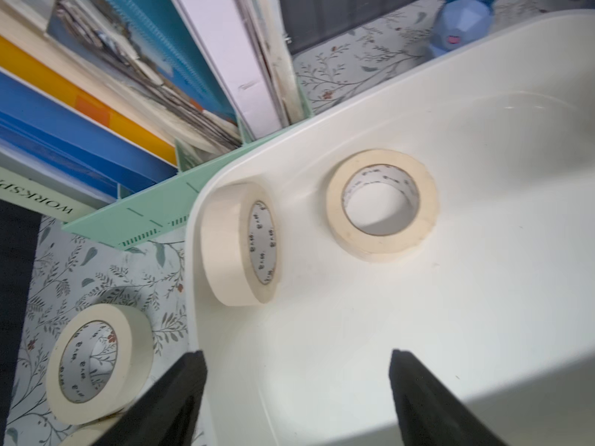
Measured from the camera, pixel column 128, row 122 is 280 millimeters away.
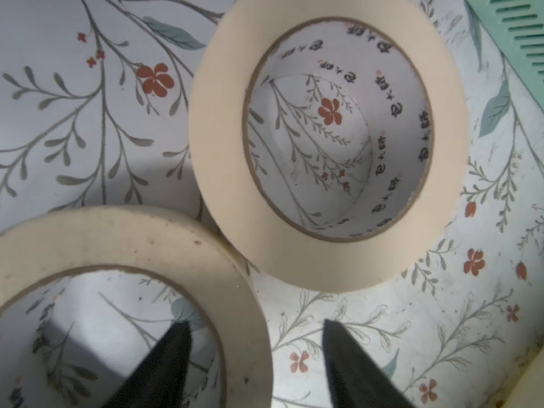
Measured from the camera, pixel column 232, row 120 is 79 millimeters away.
